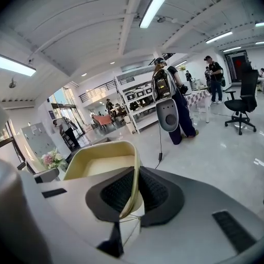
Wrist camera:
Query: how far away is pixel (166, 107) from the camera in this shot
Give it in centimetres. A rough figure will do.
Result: Somewhere near 96 cm.
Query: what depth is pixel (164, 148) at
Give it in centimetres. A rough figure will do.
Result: It's 135 cm away.
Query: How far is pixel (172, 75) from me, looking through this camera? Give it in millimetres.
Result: It's roughly 807 mm from the lens.
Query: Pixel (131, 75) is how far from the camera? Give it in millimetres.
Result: Depth: 2138 mm.
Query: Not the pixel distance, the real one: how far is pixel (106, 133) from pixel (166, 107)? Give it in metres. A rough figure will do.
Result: Around 2.48 m, point to point.
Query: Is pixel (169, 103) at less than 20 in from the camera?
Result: no
